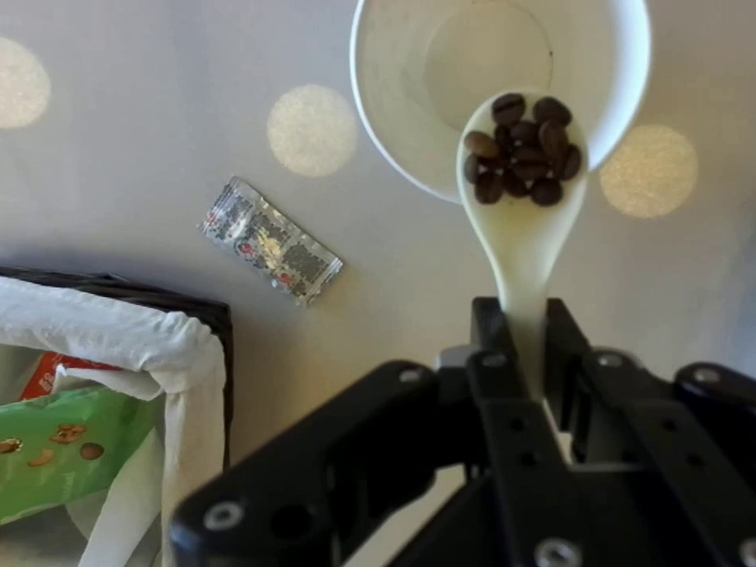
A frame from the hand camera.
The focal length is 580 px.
What distance is the dark basket from the camera at? That's 0.309 meters.
closest to cam between the paper cup and the table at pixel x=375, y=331? Should be the paper cup.
Compare the silver sachet with the plastic spoon: which one is closer to the camera? The nearer one is the plastic spoon.
what length is the silver sachet I'd guess 0.076 meters.
